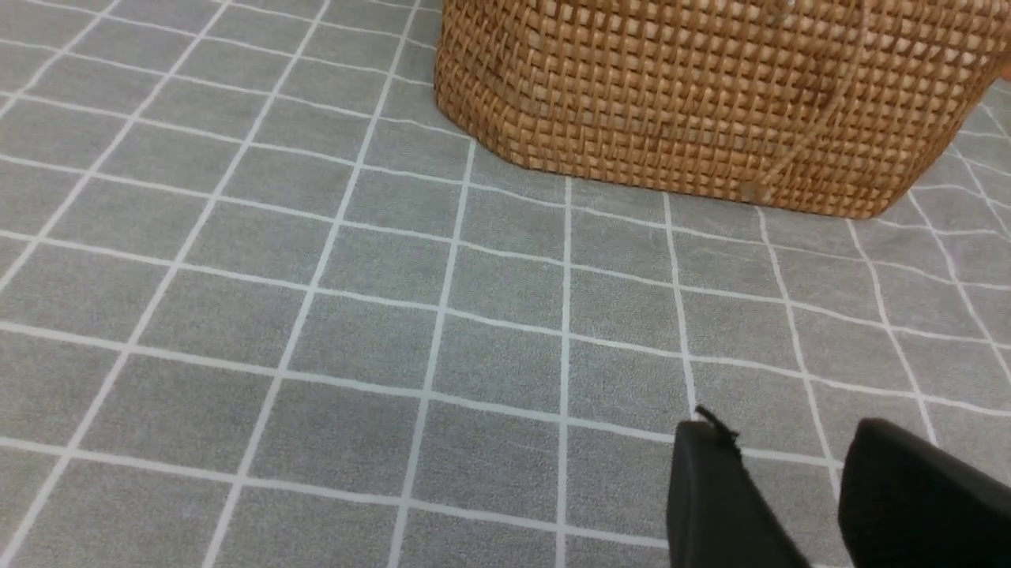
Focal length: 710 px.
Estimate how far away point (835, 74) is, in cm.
30.2
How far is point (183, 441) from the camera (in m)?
0.209
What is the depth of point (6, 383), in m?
0.210
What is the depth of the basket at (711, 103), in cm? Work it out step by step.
Real size ~ 24.3 cm
Opposite edges: (439, 109), (972, 109)
Apparent size = 972 - 439 = 533 px
Distance = focal length * real size / apparent size = 710 * 24.3 / 533 = 32.4 cm
